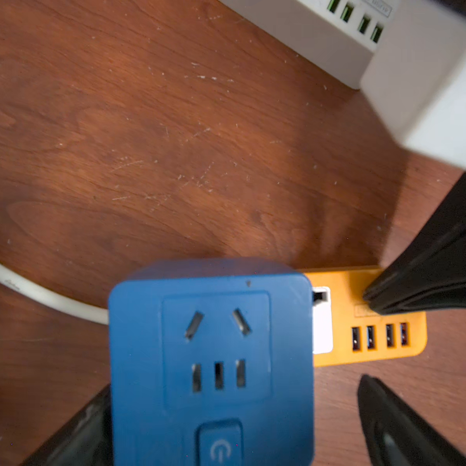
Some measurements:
lateral delta fingertips to the blue plastic cube plug at (211, 364)
Tell me briefly.
For the blue plastic cube plug at (211, 364): 1.1 cm left.

